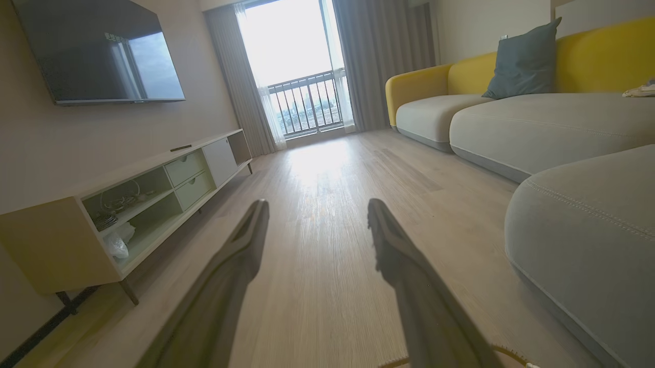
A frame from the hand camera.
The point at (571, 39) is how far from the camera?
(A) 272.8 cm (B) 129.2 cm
(B)
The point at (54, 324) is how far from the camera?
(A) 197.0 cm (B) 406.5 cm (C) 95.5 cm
(C)
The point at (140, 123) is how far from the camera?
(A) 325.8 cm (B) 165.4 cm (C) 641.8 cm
(B)
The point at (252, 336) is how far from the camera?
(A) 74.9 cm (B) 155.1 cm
(A)
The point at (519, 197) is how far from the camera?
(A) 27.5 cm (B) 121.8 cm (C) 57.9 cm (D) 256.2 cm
(C)
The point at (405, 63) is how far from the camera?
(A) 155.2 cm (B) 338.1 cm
(B)
